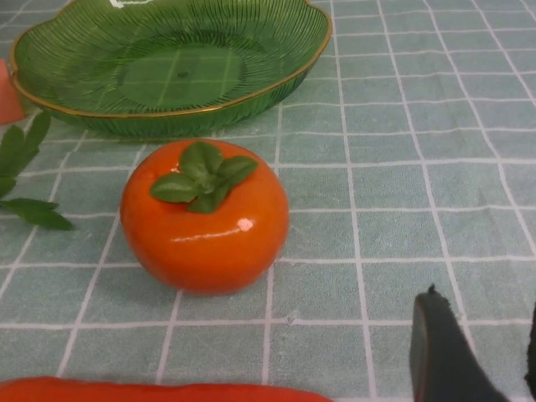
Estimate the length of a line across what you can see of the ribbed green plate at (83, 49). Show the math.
True size ~ 22.2 cm
Edge pixels: (11, 65), (313, 65)
Apparent size = 313 - 11 = 302 px
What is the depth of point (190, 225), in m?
0.239
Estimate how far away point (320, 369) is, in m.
0.242
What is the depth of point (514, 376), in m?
0.234
